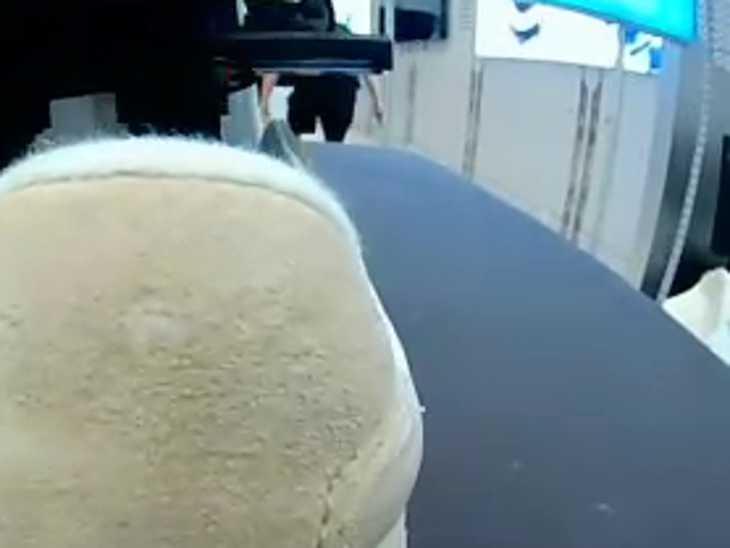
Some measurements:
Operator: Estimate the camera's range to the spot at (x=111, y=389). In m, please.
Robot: 0.054 m
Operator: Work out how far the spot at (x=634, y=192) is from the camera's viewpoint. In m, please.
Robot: 3.086 m
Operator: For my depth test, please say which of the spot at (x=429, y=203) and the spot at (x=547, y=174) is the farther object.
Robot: the spot at (x=547, y=174)
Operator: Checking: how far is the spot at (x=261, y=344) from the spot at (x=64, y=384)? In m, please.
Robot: 0.022 m
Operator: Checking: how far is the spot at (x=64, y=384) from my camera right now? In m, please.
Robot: 0.052 m
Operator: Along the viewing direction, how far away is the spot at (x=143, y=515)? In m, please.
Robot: 0.052 m
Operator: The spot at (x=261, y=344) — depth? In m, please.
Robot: 0.060 m
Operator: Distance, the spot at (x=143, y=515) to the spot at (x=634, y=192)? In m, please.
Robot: 3.519 m
